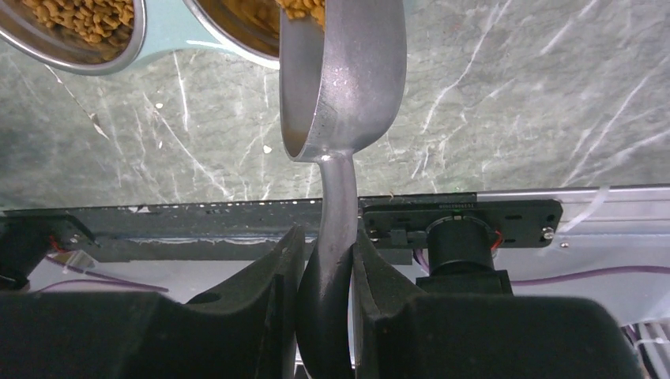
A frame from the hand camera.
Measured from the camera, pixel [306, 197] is 38 centimetres away.
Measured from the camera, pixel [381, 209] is 37 centimetres away.
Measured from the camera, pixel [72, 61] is 24 centimetres away.
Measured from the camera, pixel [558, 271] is 42 centimetres away.
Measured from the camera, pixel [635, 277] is 40 centimetres away.
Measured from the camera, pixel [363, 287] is 8 centimetres away.
